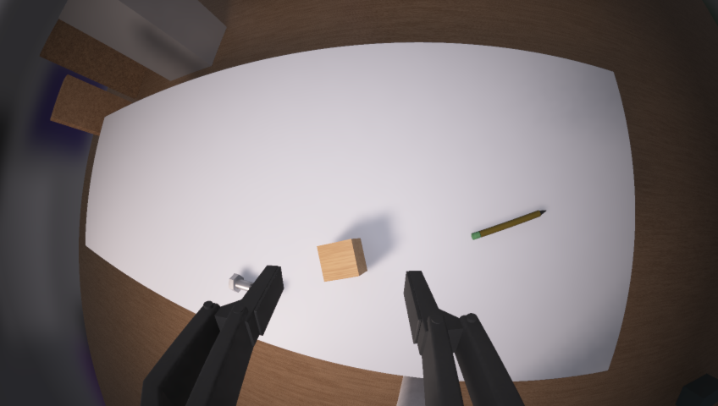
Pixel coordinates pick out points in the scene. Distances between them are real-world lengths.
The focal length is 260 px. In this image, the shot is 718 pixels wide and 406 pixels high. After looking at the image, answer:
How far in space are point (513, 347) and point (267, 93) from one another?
647 millimetres

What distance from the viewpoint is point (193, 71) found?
1785 mm

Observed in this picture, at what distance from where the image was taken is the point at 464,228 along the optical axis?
0.370 metres

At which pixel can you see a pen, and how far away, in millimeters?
(506, 224), 344 millimeters

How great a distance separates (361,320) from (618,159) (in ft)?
1.755

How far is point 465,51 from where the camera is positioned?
0.396m

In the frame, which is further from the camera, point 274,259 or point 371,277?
point 274,259

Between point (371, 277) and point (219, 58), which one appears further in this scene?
point (219, 58)

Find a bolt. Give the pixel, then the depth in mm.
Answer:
(239, 283), 429 mm

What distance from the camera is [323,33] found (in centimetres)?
148.6

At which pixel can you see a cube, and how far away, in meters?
(342,260), 0.357 meters

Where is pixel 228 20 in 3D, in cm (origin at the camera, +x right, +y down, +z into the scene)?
(-118.7, -165.5, 179.2)

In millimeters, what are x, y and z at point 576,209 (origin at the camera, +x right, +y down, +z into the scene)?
(347, 10, 323)

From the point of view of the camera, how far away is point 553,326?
0.311m

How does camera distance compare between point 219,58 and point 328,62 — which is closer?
point 328,62

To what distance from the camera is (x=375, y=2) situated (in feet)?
4.660

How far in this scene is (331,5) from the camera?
1.506 m

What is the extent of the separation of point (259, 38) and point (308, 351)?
2052 millimetres

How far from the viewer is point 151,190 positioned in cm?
56.5

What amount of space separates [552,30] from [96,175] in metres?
2.560
